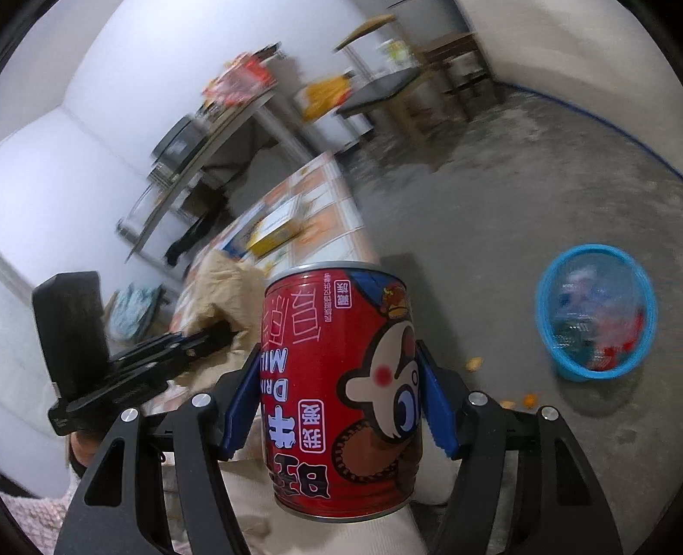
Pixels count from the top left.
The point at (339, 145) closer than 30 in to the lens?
No
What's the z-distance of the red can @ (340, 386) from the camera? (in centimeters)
~7.6 cm
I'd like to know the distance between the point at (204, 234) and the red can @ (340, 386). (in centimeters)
~155.8 cm
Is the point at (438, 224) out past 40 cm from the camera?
Yes
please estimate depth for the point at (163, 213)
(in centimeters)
~110.0 cm
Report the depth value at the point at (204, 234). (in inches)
~54.6 in
